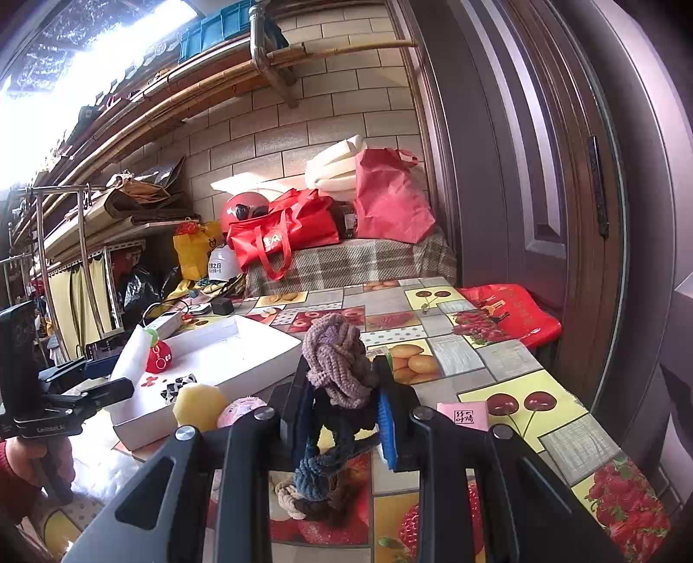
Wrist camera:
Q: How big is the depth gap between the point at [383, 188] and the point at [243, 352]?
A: Approx. 36.7 centimetres
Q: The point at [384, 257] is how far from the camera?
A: Approx. 85.0 centimetres
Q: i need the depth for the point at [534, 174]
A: Approx. 53.9 centimetres
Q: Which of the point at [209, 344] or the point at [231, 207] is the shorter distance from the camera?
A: The point at [209, 344]
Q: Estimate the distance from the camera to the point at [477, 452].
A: Approx. 6.3 centimetres
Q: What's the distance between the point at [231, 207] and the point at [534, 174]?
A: Approx. 110.6 centimetres
